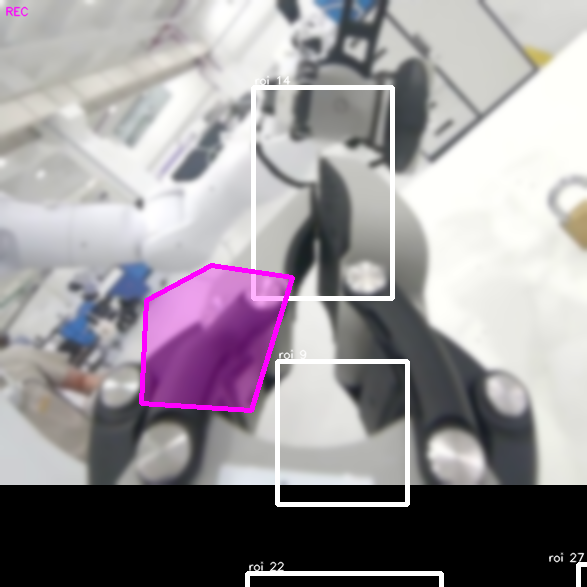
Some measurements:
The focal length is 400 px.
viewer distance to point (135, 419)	0.07 metres
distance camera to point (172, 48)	6.22 metres
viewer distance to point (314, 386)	0.56 metres
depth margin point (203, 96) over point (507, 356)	5.71 metres
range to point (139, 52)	5.99 metres
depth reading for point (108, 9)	4.99 metres
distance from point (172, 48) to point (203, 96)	1.10 metres
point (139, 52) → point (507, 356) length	7.00 metres
